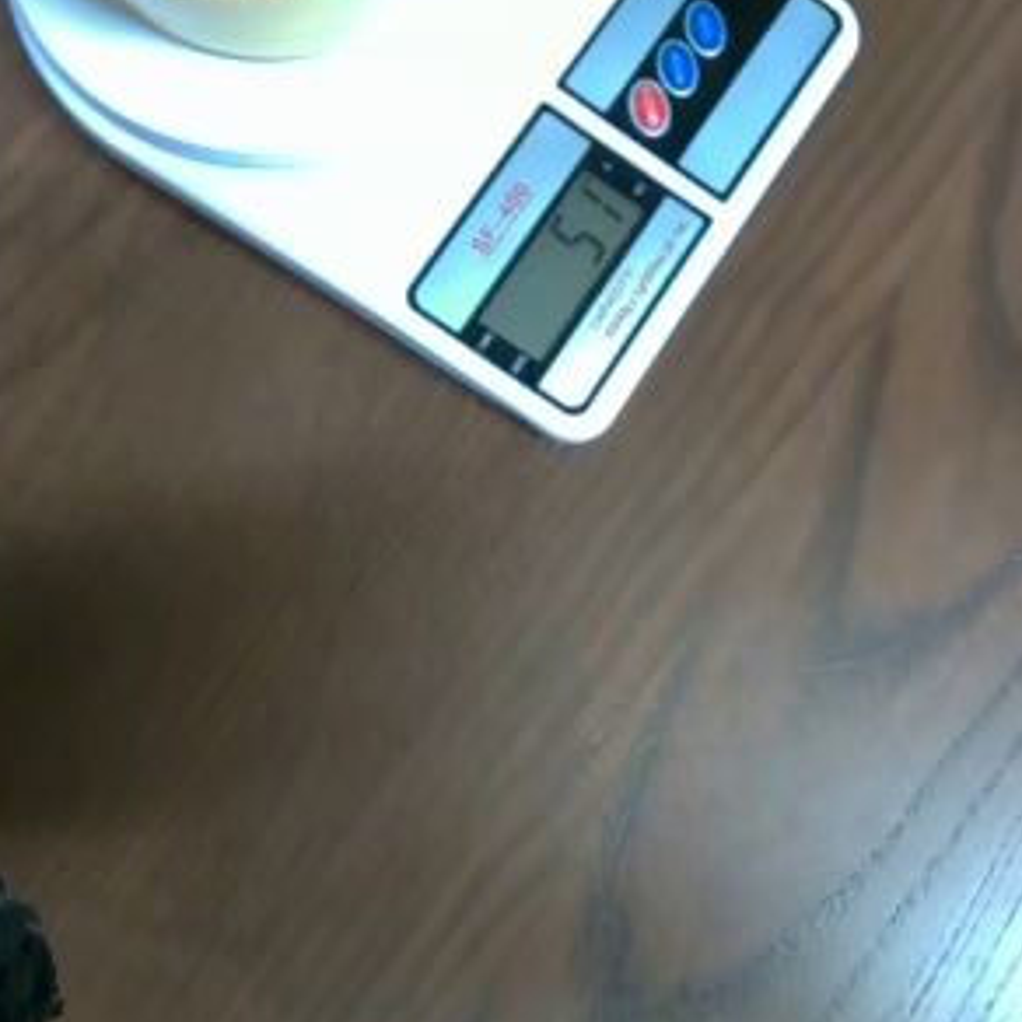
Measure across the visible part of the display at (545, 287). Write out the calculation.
Actual size ≈ 5.2 cm
Endpoints: (506, 342), (617, 189)
Size in the image = √((617 − 506)² + (342 − 189)²) = 189 px
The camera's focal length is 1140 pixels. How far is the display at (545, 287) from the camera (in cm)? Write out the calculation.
Distance from the camera = focal length × actual size ÷ size in the image = 1140 × 5.2 ÷ 189 = 31.4 cm
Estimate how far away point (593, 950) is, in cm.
29.0
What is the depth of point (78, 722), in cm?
29.3
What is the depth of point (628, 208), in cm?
30.5
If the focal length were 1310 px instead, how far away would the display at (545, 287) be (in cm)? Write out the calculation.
Distance from the camera = focal length × actual size ÷ size in the image = 1310 × 5.2 ÷ 189 = 36.0 cm
